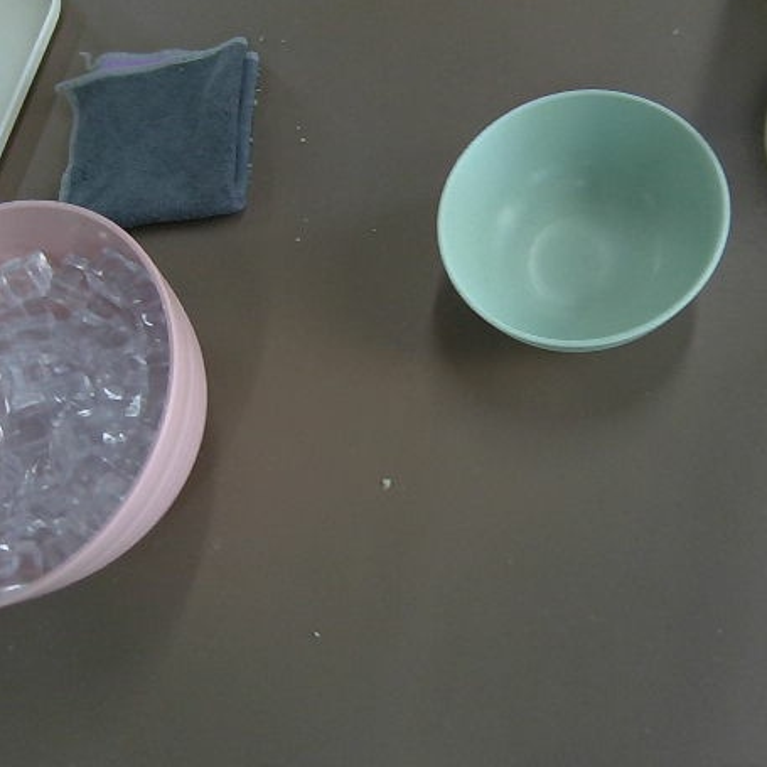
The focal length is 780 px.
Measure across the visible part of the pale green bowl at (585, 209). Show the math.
Physical span ≈ 13.3 cm
Edges: (439, 219), (729, 219)
Apparent span = 729 − 439 = 290 px
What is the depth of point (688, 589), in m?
0.359
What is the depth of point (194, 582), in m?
0.411
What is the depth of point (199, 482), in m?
0.427
